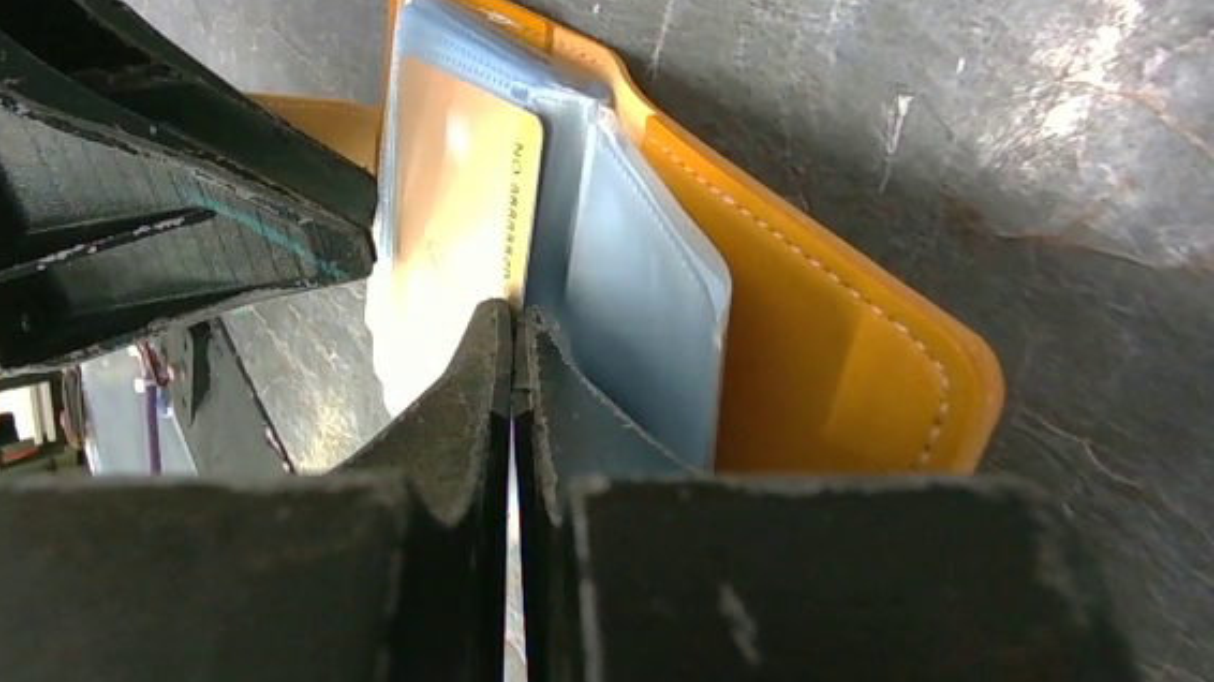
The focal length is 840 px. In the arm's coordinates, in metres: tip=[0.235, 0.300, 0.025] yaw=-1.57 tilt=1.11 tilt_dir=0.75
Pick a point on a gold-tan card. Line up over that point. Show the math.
Gold-tan card: at (468, 164)
Spot straight below the gripper: (580, 306)
Gap right in the image ≈ -0.015 m
Gap up in the image ≈ 0.027 m
Image right, in the arm's axes = (cos(yaw), sin(yaw)) = (cos(-1.57), sin(-1.57)) = (0.001, -1.000)
Image up, in the arm's axes = (-sin(yaw), cos(yaw)) = (1.000, 0.001)
Move = gap right * image right + gap up * image up = -0.015 * (0.001, -1.000) + 0.027 * (1.000, 0.001) = (0.027, 0.015) m
Target = tip + move = (0.235, 0.300) + (0.027, 0.015) = (0.262, 0.315) m
Length of the move = sqrt(0.027^2 + 0.015^2) = 0.031 m
Lined up before moving (within 0.02 m)? 0.031 >= 0.02, so no
